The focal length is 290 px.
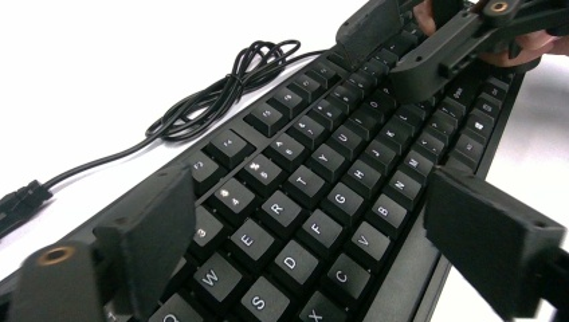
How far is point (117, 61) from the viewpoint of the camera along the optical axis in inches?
8.03

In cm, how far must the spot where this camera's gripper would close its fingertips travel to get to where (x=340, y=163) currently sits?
4.0

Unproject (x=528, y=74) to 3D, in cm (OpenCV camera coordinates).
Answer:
(22.0, -7.8, 26.1)

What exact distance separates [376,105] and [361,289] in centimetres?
11.0

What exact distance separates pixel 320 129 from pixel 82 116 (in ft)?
0.46

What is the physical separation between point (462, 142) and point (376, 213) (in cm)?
8.2

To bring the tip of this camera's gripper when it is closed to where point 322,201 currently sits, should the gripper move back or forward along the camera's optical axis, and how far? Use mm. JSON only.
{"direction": "forward", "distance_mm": 21}

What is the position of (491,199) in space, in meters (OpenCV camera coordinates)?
(0.047, 0.009, 0.066)

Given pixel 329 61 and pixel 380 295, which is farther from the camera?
pixel 329 61

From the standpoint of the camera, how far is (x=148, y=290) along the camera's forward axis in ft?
0.23

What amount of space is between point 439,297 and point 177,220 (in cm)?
10.9

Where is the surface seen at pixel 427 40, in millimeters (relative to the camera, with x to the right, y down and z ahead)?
(68, -57, 138)

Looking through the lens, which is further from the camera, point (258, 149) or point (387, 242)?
point (258, 149)

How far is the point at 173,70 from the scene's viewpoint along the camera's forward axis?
20.6cm

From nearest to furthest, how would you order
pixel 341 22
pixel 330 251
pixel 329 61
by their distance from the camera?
pixel 330 251 → pixel 329 61 → pixel 341 22

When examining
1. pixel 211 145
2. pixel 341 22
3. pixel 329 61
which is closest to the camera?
pixel 211 145

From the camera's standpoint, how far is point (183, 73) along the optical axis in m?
0.20

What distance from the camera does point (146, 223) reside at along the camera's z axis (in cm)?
6.8

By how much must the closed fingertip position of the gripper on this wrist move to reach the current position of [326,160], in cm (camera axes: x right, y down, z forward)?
(1.2, -0.8, 3.4)

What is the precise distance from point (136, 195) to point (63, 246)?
0.063 feet

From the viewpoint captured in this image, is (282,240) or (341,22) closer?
(282,240)

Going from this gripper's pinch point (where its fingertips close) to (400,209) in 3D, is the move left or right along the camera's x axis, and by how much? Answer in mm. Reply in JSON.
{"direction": "right", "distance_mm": 45}

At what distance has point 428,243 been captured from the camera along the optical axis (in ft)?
0.43

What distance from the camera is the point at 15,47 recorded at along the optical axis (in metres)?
0.20

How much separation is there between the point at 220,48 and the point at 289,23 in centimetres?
7.5

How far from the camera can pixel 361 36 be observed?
168mm

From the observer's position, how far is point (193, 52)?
0.726 feet
